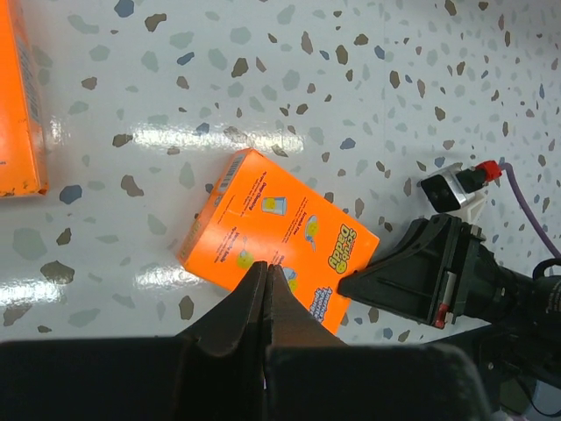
The depth gap between the point at [125, 276] and the farther point at [498, 316] is 2 inches.
Between the point at [292, 83] and the point at [273, 224], the greater distance from the camera belongs to the point at [292, 83].
In this image, the depth of the point at [141, 231] is roughly 11 inches.
From the viewpoint of this photo, the point at [110, 278] is 10 inches away.
